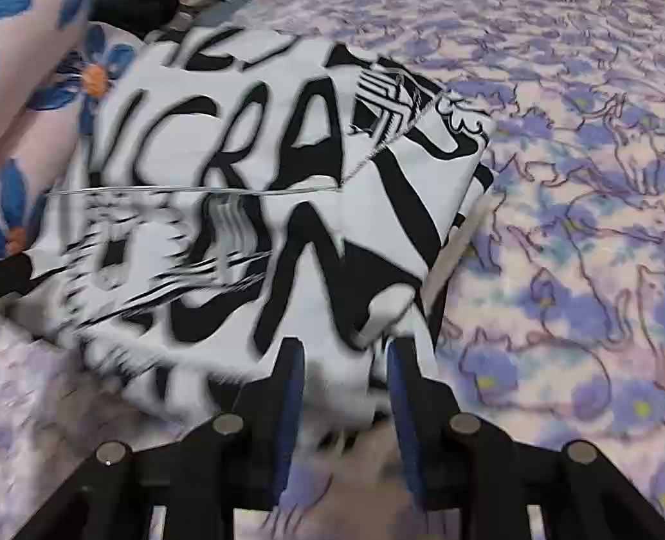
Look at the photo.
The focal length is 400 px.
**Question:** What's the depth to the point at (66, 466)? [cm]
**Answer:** 26.7 centimeters

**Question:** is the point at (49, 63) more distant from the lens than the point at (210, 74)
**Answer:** yes

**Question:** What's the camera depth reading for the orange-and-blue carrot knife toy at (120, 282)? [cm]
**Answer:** no orange-and-blue carrot knife toy in view

